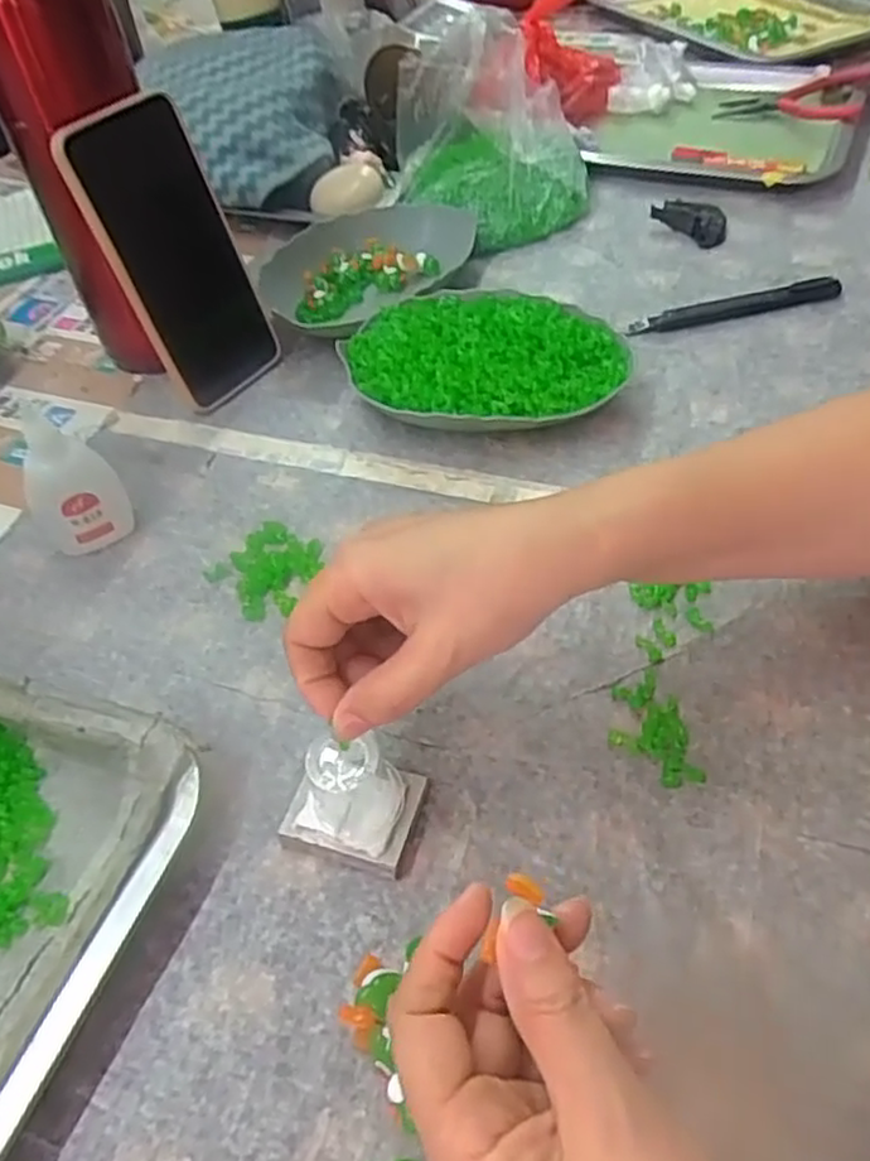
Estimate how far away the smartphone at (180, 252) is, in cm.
47.9
